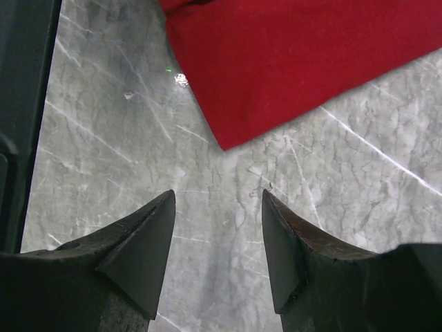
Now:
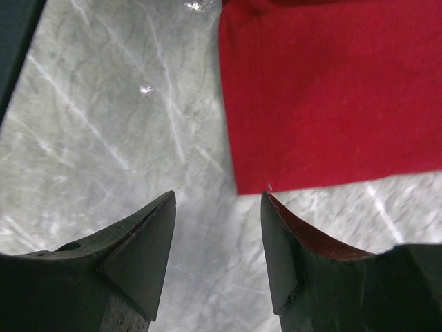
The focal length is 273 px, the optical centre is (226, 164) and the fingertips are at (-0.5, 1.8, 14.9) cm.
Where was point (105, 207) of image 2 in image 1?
[121, 200]
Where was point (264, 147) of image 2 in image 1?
[229, 105]
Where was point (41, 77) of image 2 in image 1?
[56, 112]
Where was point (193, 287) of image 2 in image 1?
[213, 254]
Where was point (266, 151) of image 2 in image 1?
[232, 109]
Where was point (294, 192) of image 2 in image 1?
[267, 136]
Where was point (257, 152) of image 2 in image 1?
[225, 113]
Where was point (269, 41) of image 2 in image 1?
[203, 28]
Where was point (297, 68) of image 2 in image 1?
[230, 38]
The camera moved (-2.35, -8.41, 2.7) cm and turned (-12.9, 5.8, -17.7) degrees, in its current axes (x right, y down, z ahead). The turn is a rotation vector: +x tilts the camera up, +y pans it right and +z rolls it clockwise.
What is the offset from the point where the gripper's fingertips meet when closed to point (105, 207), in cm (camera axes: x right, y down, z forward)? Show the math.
Same point in image 1: (121, 200)
Lens distortion: small
Corrected for the turn = (121, 200) rotated by (12.9, -5.8, 17.7) degrees = (90, 99)
Parallax in y = 99 - 207 = -108 px
Pixels from centre = 99 - 164 = -65 px
Depth = (focal length * move down - pixels from centre * move ahead) / parallax = (273 * (-8.41) - (-65) * 2.7) / (-108) = (-2295.93 - (-175.5)) / (-108) = -2120.43 / (-108) = 19.6 cm
Right of the camera = (x - centre x) * depth / focal length = (105 - 226) * 19.6 / 273 = -8.7 cm
Down from the camera = (y - centre y) * depth / focal length = (207 - 164) * 19.6 / 273 = 3.1 cm
Offset = (right, down, depth) - fingertips = (-8.7, 3.1, 19.6) - (-0.5, 1.8, 14.9) = (-8.2, 1.3, 4.7) cm
Between the fingers? no
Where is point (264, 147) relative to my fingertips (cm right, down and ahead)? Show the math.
Same point in image 1: (229, 105)
Lens distortion: small
Corrected for the turn = (229, 105) rotated by (12.9, -5.8, 17.7) degrees = (230, 37)
Parallax in y = 37 - 147 = -110 px
Pixels from centre = 37 - 164 = -127 px
Depth = (focal length * move down - pixels from centre * move ahead) / parallax = (273 * (-8.41) - (-127) * 2.7) / (-110) = (-2295.93 - (-342.9)) / (-110) = -1953.03 / (-110) = 17.8 cm
Right of the camera = (x - centre x) * depth / focal length = (264 - 226) * 17.8 / 273 = 2.5 cm
Down from the camera = (y - centre y) * depth / focal length = (147 - 164) * 17.8 / 273 = -1.1 cm
Offset = (right, down, depth) - fingertips = (2.5, -1.1, 17.8) - (-0.5, 1.8, 14.9) = (3.0, -2.9, 2.9) cm
Between the fingers? no
